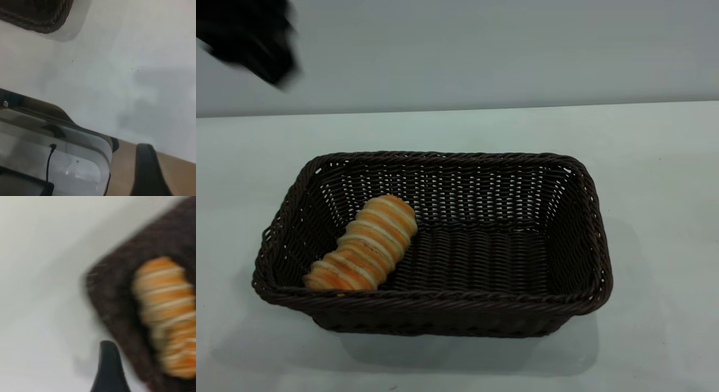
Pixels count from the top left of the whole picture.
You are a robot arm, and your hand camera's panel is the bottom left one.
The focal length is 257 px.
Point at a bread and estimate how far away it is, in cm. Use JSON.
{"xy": [168, 318], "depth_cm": 30.7}
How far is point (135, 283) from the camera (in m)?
0.329
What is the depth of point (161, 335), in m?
0.309
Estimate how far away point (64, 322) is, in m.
0.397
